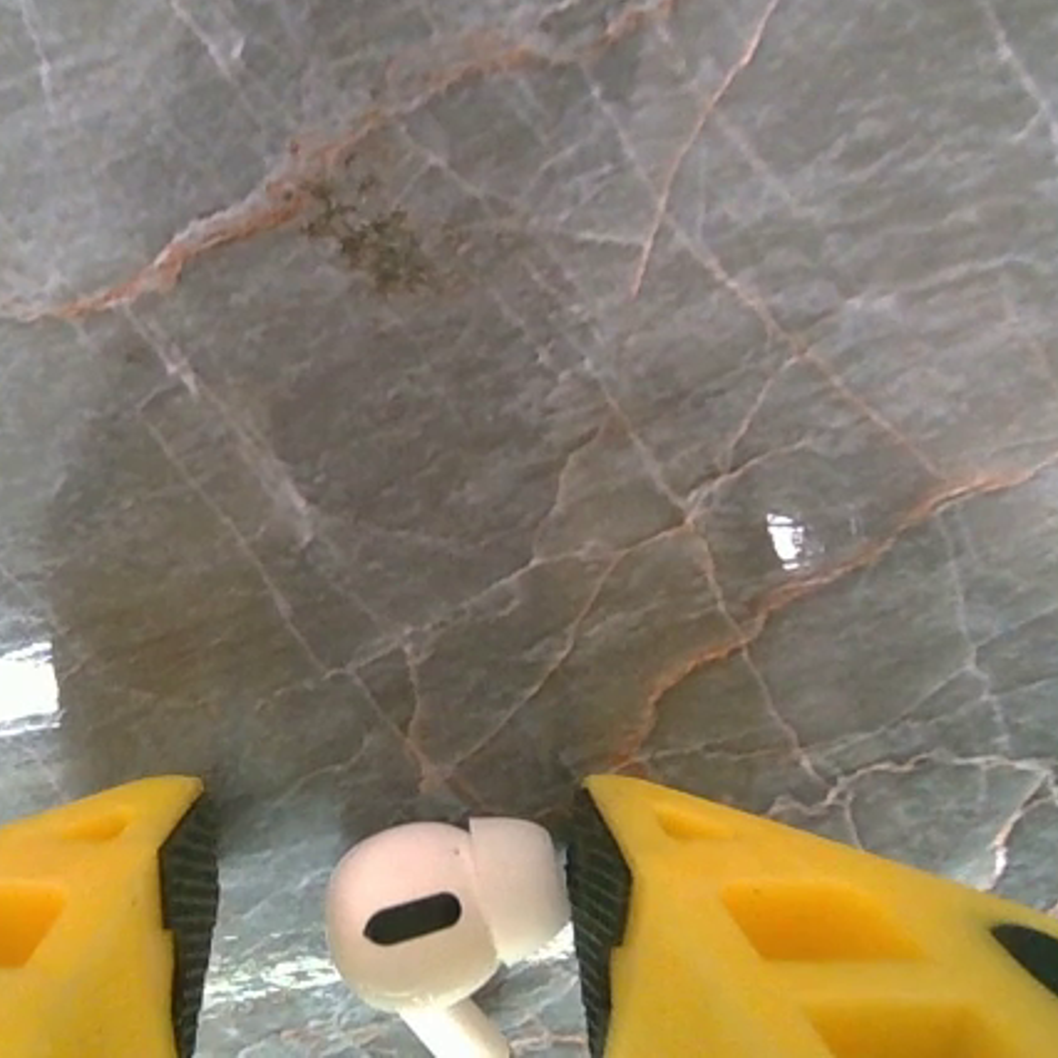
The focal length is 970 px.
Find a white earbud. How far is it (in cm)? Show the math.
Position in the image: (443, 910)
Edges: (329, 938), (550, 938)
Size in pixels = 550 − 329 = 221 px
Real size ≈ 2.0 cm
Depth = focal length × real size ÷ size in pixels = 970 × 2.0 ÷ 221 = 8.8 cm
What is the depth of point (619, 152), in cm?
7.2
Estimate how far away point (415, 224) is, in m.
0.074
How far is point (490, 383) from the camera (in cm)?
7.8
